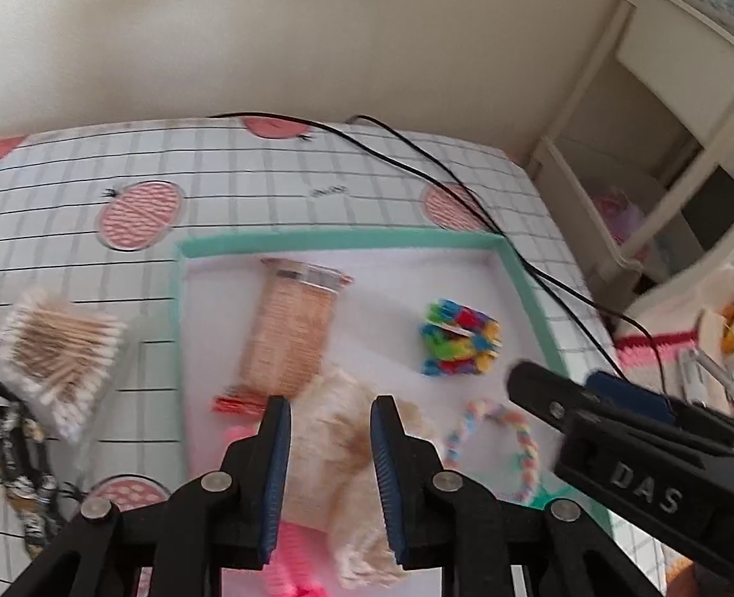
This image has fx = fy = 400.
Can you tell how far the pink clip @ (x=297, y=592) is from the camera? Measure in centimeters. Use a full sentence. In this image, the depth of the pink clip @ (x=297, y=592) is roughly 13.4 centimeters.
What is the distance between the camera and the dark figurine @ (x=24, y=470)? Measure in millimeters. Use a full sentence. Measured from the camera, the dark figurine @ (x=24, y=470) is 117 millimeters away.
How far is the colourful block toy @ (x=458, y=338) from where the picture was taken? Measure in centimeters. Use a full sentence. The distance from the camera to the colourful block toy @ (x=458, y=338) is 22.4 centimeters.
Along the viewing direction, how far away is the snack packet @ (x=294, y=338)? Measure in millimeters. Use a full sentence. In camera coordinates, the snack packet @ (x=294, y=338) has a depth of 197 millimeters.
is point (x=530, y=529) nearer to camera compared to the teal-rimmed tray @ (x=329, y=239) Yes.
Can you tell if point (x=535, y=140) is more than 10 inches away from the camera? Yes.
